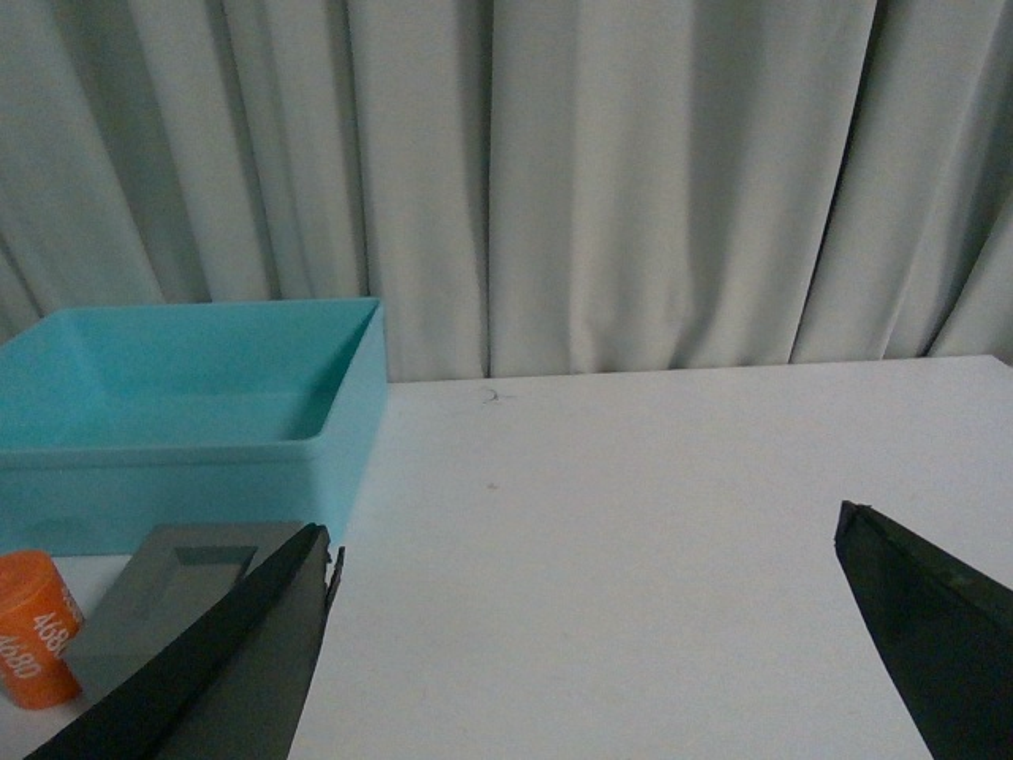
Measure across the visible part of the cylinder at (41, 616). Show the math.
Physical span ≈ 9.2 cm
Opposite edges: (41, 551), (41, 708)
Span in the image = 708 - 551 = 157 px
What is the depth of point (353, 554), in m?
0.46
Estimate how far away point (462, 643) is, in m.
0.39
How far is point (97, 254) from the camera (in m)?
0.58
